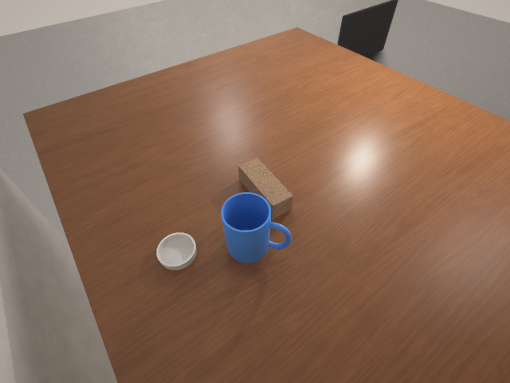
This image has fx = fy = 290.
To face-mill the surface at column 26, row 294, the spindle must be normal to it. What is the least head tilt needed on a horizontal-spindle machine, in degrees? about 0 deg
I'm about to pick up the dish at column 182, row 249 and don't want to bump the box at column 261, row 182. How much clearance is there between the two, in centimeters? about 15.2 cm
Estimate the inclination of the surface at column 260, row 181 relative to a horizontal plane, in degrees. about 0 deg
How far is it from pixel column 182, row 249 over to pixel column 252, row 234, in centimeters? about 16.0 cm
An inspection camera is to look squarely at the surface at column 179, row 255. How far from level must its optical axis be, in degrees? about 90 deg
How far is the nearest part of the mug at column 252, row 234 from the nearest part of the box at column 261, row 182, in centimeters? about 3.4 cm
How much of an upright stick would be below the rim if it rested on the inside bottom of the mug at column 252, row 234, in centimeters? about 9.9 cm
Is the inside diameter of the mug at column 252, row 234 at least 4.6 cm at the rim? yes
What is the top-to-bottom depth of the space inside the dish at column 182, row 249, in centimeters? about 1.3 cm
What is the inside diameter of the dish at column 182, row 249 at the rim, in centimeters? about 6.2 cm
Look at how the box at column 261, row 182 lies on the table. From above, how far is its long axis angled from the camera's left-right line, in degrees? about 58 deg
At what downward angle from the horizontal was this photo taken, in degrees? about 48 deg
